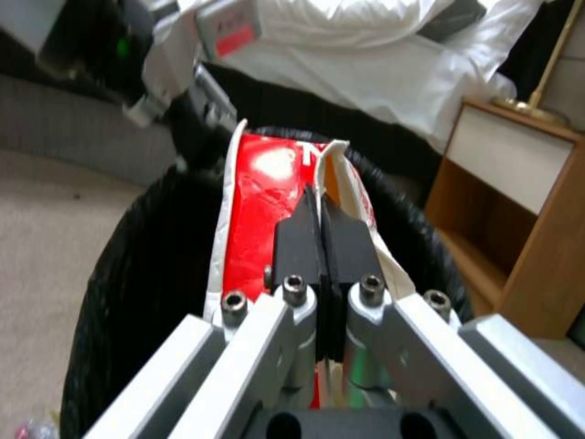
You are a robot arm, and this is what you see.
Depth-wise, of the point at (482, 32) and the point at (224, 64), the nearer is the point at (224, 64).
Straight-line distance, the point at (522, 261) to the point at (463, 64): 19.2 inches.
The distance between the camera and the point at (547, 89) comes out to 39.8 inches.
Measured from the camera, the point at (442, 202) is 43.5 inches away.
Measured in 3D, the distance from the point at (442, 202) to the point at (482, 32) is 17.8 inches.
